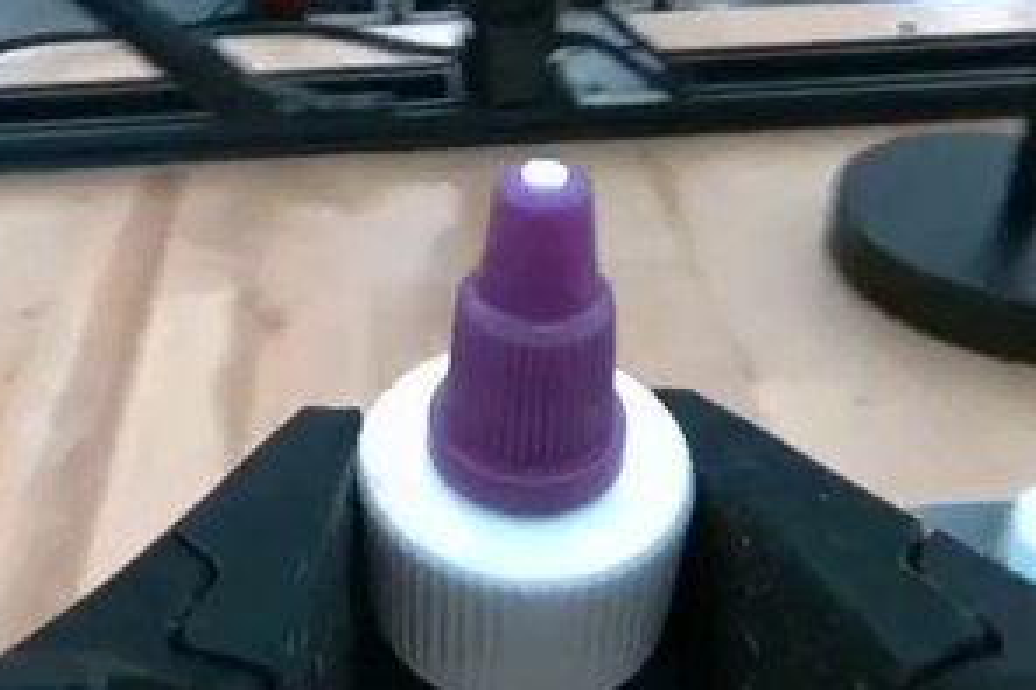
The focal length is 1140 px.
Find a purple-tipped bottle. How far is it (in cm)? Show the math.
Location: (526, 422)
Edges: (526, 162), (526, 513)
Size in the image = 513 − 162 = 351 px
Actual size ≈ 2.6 cm
Depth = focal length × actual size / size in the image = 1140 × 2.6 / 351 = 8.4 cm
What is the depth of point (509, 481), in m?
0.08
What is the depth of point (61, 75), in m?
0.67
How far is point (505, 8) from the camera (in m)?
0.57
